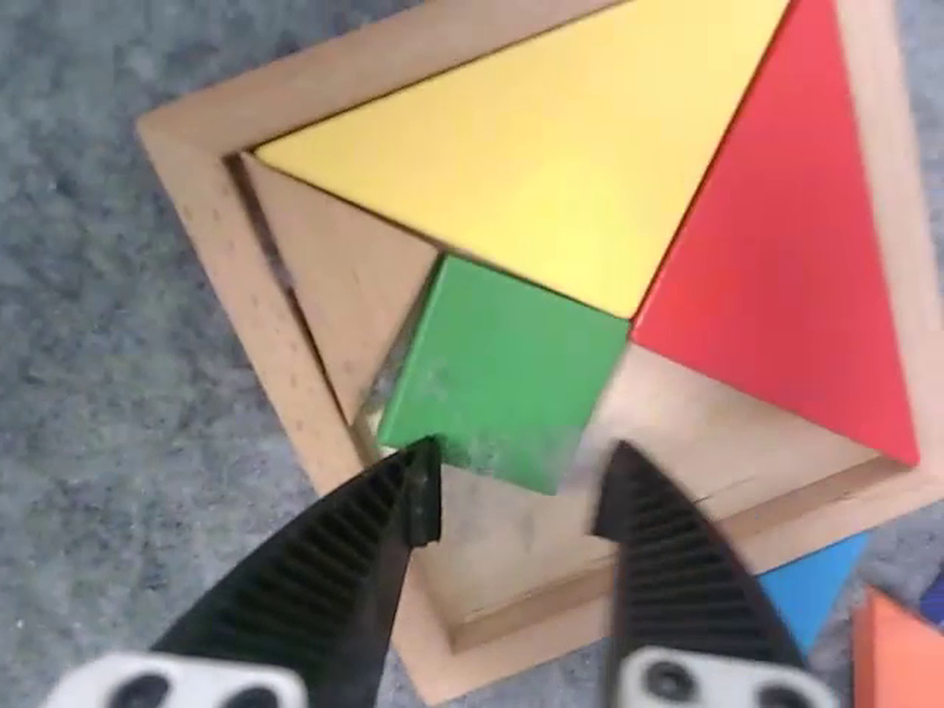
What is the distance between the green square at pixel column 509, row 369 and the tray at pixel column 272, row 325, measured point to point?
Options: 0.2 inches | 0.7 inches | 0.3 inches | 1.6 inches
1.6 inches

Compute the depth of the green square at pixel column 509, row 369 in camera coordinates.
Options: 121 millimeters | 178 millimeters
121 millimeters

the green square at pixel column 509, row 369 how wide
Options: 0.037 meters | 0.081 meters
0.037 meters

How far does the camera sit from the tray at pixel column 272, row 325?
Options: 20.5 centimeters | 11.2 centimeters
11.2 centimeters

